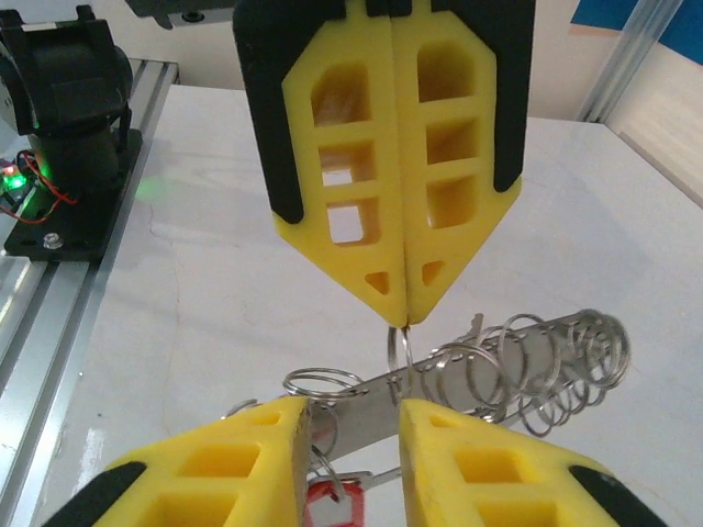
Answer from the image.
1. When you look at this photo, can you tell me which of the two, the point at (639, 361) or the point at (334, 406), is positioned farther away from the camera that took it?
point at (639, 361)
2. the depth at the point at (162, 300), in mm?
327
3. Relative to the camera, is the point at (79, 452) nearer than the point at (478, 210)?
no
